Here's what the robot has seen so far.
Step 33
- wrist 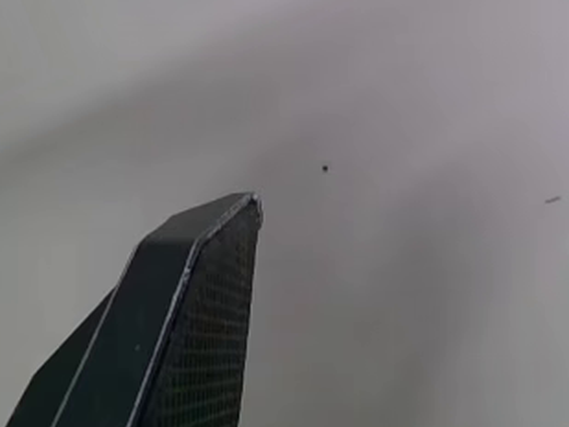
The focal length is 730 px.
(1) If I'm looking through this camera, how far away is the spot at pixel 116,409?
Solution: The depth of the spot at pixel 116,409 is 6.1 cm.
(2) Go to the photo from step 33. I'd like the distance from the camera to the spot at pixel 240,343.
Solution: The photo places the spot at pixel 240,343 at a depth of 9.0 cm.
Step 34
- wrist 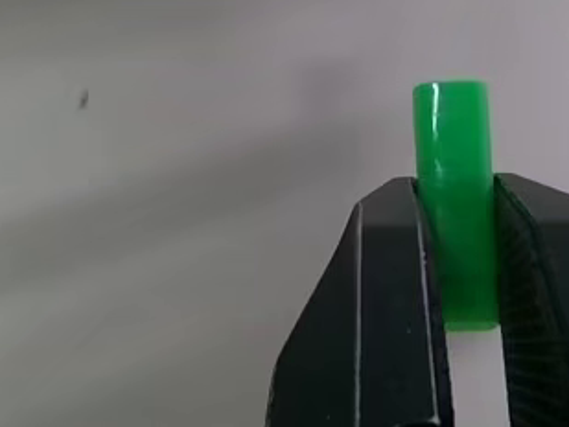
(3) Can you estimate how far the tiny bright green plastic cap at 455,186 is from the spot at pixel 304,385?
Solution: As the crow flies, the spot at pixel 304,385 to the tiny bright green plastic cap at 455,186 is 3.7 cm.
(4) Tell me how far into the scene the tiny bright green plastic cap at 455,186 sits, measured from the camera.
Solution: From where the picture was taken, the tiny bright green plastic cap at 455,186 is about 9.1 cm away.
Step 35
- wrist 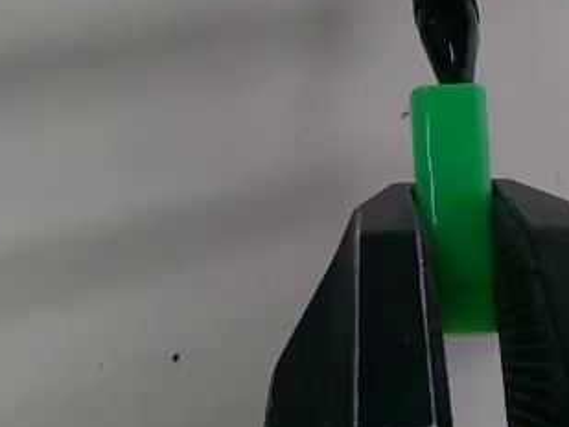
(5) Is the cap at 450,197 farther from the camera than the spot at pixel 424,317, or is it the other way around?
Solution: For the cap at 450,197 versus the spot at pixel 424,317, the deeper object is the cap at 450,197.
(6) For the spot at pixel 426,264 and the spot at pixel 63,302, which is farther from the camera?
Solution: Comparing the spot at pixel 63,302 and the spot at pixel 426,264, the more distant object is the spot at pixel 63,302.
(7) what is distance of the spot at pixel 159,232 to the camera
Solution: The spot at pixel 159,232 sits 17.2 cm from the camera.
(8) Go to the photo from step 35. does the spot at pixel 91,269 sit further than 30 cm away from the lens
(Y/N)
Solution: N
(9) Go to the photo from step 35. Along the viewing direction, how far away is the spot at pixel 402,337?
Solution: The camera depth at the spot at pixel 402,337 is 6.7 cm.
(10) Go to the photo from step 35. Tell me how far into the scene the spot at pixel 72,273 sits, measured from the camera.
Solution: The estimated depth of the spot at pixel 72,273 from the camera is 16.4 cm.
